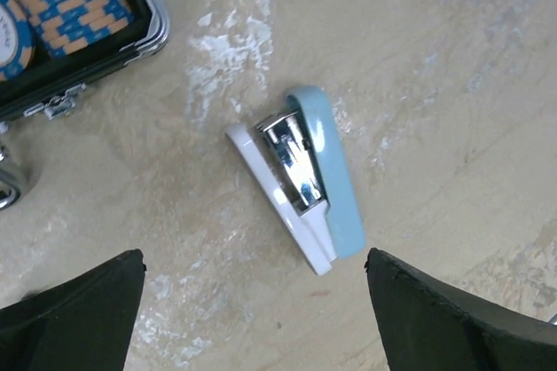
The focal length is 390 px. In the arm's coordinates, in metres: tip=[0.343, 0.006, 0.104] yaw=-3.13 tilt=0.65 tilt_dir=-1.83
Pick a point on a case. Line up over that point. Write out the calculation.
Case: at (9, 90)
Spot straight below the gripper: (224, 227)
Gap right in the picture ≈ -0.093 m
Gap up in the picture ≈ 0.072 m
Picture right, in the arm's axes = (cos(yaw), sin(yaw)) = (cos(-3.13), sin(-3.13)) = (-1.000, -0.012)
Picture up, in the arm's axes = (-sin(yaw), cos(yaw)) = (0.012, -1.000)
Move = gap right × picture right + gap up × picture up = -0.093 × (-1.000, -0.012) + 0.072 × (0.012, -1.000) = (0.094, -0.071) m
Target = tip + move = (0.343, 0.006) + (0.094, -0.071) = (0.437, -0.065) m
Distance to move = √(0.094² + (-0.071)²) = 0.118 m
Lined up to begin with (within 0.02 m)? 0.118 ≥ 0.02, so no
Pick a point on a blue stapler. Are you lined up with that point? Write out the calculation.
Blue stapler: at (310, 185)
Spot straight below the gripper: (224, 227)
Gap right in the picture ≈ 0.045 m
Gap up in the picture ≈ 0.027 m
Picture right, in the arm's axes = (cos(yaw), sin(yaw)) = (cos(-3.13), sin(-3.13)) = (-1.000, -0.012)
Picture up, in the arm's axes = (-sin(yaw), cos(yaw)) = (0.012, -1.000)
Move = gap right × picture right + gap up × picture up = 0.045 × (-1.000, -0.012) + 0.027 × (0.012, -1.000) = (-0.045, -0.028) m
Target = tip + move = (0.343, 0.006) + (-0.045, -0.028) = (0.298, -0.022) m
Distance to move = √((-0.045)² + (-0.028)²) = 0.053 m
Lined up (within 0.02 m)? 0.053 ≥ 0.02, so no
